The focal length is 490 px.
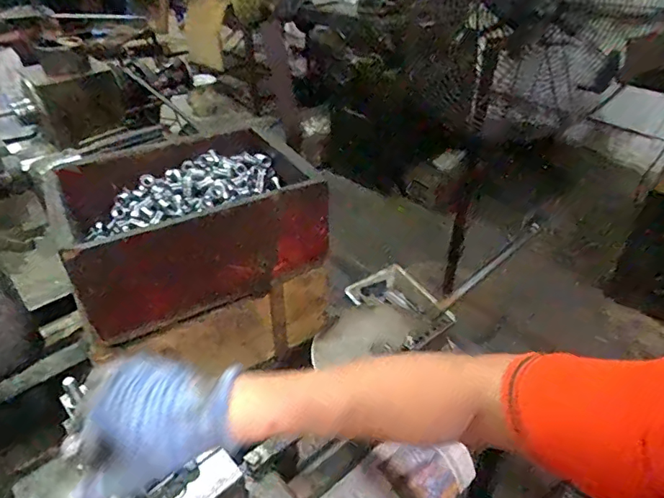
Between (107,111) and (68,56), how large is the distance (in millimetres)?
148

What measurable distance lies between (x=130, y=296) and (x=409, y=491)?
44.0 centimetres

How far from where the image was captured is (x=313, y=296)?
82.3cm

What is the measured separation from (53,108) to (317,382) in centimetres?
112.5

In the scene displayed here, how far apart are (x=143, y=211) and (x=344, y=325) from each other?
347 millimetres

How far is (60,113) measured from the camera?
118.8cm

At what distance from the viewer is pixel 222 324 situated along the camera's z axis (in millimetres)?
723

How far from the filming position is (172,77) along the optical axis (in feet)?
4.528

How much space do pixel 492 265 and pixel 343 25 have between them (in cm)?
220.7

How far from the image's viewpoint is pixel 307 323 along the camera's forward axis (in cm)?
84.1

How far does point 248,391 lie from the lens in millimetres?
373

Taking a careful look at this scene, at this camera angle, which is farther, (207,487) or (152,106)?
(152,106)

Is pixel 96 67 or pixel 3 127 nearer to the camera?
pixel 96 67

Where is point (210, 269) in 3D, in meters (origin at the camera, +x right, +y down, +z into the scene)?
(-0.168, 0.028, 0.671)

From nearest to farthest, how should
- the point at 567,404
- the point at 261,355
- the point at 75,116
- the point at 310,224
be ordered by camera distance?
the point at 567,404
the point at 310,224
the point at 261,355
the point at 75,116

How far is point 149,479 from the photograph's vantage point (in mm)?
336

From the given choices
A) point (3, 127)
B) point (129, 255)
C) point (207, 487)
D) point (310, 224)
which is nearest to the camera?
point (207, 487)

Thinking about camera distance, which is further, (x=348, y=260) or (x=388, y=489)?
(x=348, y=260)

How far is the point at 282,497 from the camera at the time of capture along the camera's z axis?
513 millimetres

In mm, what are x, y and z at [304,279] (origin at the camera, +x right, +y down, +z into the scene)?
(-43, 49, 780)

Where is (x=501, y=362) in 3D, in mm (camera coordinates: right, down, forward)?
(136, 91, 390)

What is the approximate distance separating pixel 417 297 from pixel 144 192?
528 mm

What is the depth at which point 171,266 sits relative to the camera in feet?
2.088
